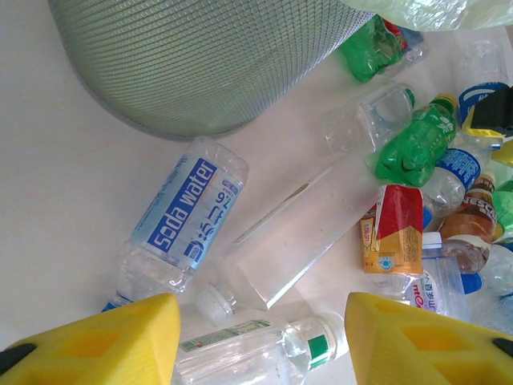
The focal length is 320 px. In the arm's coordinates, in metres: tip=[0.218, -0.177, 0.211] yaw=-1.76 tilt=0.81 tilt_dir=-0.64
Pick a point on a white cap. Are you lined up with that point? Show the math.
White cap: at (212, 305)
Spot straight below the gripper: (176, 292)
Gap right in the picture ~ 0.031 m
Gap up in the picture ~ -0.011 m
Picture right, in the arm's axes = (cos(yaw), sin(yaw)) = (cos(-1.76), sin(-1.76)) = (-0.188, -0.982)
Picture up, in the arm's axes = (-sin(yaw), cos(yaw)) = (0.982, -0.188)
Move = gap right * picture right + gap up * picture up = 0.031 * (-0.188, -0.982) + (-0.011) * (0.982, -0.188) = (-0.017, -0.028) m
Goal = tip + move = (0.218, -0.177) + (-0.017, -0.028) = (0.201, -0.205) m
Distance to move = sqrt((-0.017)**2 + (-0.028)**2) = 0.033 m
Lined up (within 0.02 m)? 0.033 >= 0.02, so no
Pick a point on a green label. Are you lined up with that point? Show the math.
Green label: at (195, 344)
Spot straight below the gripper: (176, 292)
Gap right in the picture ~ 0.018 m
Gap up in the picture ~ -0.038 m
Picture right, in the arm's axes = (cos(yaw), sin(yaw)) = (cos(-1.76), sin(-1.76)) = (-0.188, -0.982)
Picture up, in the arm's axes = (-sin(yaw), cos(yaw)) = (0.982, -0.188)
Move = gap right * picture right + gap up * picture up = 0.018 * (-0.188, -0.982) + (-0.038) * (0.982, -0.188) = (-0.041, -0.011) m
Goal = tip + move = (0.218, -0.177) + (-0.041, -0.011) = (0.177, -0.188) m
Distance to move = sqrt((-0.041)**2 + (-0.011)**2) = 0.042 m
Lined up (within 0.02 m)? 0.042 >= 0.02, so no
